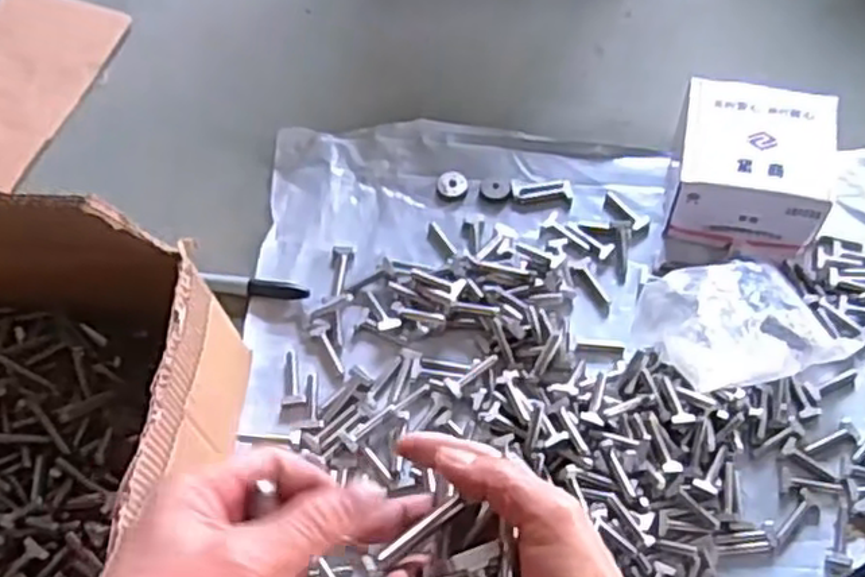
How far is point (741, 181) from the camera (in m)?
0.78
